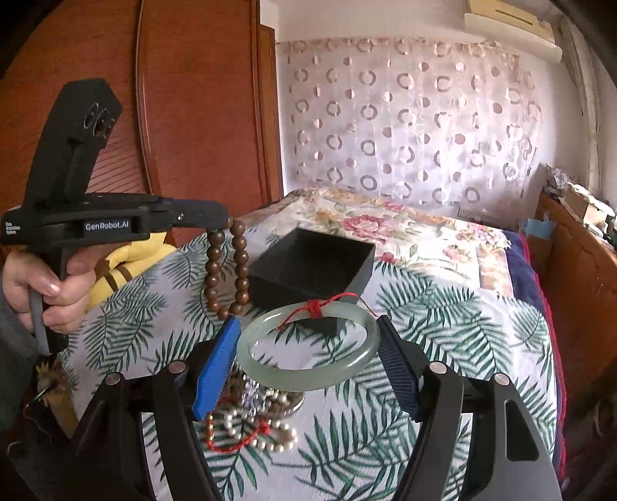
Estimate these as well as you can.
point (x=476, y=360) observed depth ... 20 cm
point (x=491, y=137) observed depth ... 125 cm
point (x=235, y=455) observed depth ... 15 cm
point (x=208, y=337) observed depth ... 26 cm
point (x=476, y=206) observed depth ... 160 cm
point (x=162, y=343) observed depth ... 25 cm
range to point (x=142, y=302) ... 32 cm
